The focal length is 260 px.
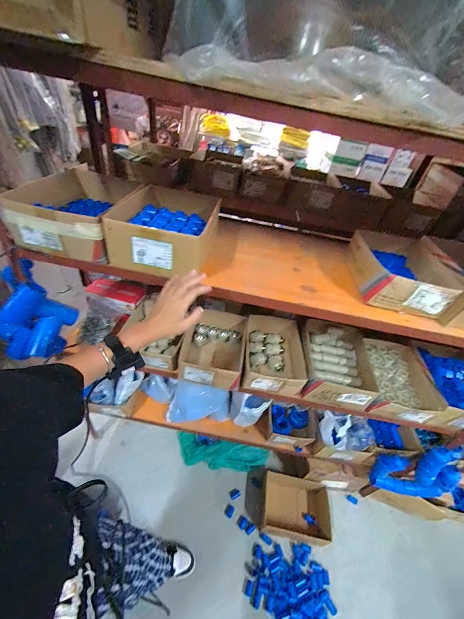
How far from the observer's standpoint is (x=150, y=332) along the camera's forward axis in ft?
1.562

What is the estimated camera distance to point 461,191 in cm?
103.5

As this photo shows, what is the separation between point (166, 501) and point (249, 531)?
0.411 metres

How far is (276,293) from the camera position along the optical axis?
68.0cm

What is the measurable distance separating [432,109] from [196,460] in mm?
1471

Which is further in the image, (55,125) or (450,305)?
(55,125)

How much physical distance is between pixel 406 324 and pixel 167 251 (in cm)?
60.5

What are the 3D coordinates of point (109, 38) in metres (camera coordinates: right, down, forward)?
(-0.193, -0.429, 0.404)

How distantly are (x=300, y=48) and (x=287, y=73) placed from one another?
114 mm

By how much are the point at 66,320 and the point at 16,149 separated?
43.30 inches

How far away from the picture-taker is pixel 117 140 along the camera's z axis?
1937mm

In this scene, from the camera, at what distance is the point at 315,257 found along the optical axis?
2.777 feet

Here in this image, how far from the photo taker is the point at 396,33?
1.158ft

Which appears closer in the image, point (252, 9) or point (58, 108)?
point (252, 9)

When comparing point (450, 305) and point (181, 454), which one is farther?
point (181, 454)

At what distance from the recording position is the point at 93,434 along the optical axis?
4.352ft

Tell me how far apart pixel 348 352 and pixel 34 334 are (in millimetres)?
1049

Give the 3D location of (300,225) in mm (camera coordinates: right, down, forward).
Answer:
(276, -341, 1032)

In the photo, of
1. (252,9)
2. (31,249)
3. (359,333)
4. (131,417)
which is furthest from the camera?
(131,417)

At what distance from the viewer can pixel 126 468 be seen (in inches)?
50.66

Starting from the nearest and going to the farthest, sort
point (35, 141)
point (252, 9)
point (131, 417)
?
point (252, 9)
point (131, 417)
point (35, 141)

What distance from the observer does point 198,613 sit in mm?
973

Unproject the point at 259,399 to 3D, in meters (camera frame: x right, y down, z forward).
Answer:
(0.116, 0.383, 1.082)
